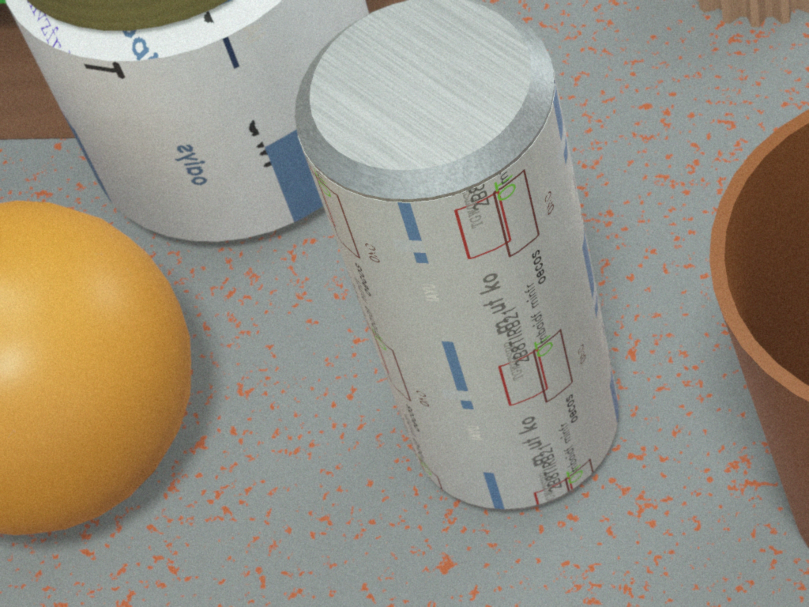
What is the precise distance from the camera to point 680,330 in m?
0.511

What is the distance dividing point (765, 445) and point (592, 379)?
54mm

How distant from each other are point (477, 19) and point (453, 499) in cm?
14.1

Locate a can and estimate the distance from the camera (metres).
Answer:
(465, 244), 0.397 metres

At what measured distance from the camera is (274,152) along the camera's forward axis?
0.523 metres

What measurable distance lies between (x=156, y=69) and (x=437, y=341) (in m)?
0.114

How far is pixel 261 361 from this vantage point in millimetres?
531

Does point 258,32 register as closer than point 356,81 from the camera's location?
No

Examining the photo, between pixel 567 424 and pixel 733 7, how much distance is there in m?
0.159

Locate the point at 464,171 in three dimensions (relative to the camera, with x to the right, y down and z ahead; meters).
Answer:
(0.012, -0.025, 0.383)

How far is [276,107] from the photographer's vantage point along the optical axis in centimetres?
51.2

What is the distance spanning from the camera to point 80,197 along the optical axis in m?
0.576

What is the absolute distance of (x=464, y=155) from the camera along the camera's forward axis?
383mm

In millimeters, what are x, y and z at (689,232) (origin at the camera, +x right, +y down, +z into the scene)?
(76, -19, 528)

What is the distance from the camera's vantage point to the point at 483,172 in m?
0.384

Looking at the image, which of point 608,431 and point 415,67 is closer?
point 415,67

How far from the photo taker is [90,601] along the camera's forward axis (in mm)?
499

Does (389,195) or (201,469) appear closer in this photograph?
(389,195)
